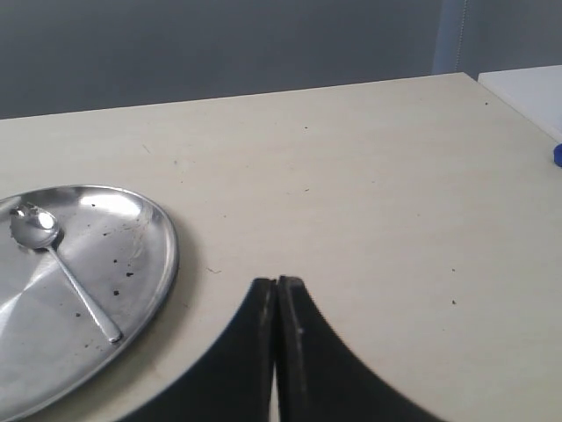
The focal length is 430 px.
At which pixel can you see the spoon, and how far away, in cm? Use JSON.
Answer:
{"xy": [36, 228], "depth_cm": 40.4}

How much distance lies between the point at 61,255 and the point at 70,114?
1.079 feet

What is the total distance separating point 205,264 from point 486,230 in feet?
0.823

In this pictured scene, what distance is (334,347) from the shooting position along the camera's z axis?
81mm

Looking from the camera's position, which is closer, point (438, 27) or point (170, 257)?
point (170, 257)

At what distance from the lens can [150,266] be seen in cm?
37.1

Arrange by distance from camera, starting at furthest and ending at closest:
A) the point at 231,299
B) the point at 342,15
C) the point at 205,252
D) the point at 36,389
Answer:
the point at 342,15 > the point at 205,252 > the point at 231,299 > the point at 36,389

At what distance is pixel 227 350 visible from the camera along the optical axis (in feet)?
0.261

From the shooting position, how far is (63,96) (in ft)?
2.982

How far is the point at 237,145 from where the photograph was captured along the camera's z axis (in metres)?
0.544

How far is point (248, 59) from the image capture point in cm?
92.7

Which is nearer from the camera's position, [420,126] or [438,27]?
[420,126]

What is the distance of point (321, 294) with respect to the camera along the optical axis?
1.112 ft

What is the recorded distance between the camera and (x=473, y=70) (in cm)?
99.6

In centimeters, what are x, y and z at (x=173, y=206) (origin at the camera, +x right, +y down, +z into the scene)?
(-11.0, 1.3, 44.8)

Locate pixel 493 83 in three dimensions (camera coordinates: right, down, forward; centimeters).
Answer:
(31.5, -16.1, 64.3)

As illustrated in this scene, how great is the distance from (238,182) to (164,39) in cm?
53.3

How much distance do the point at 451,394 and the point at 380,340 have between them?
0.053 meters
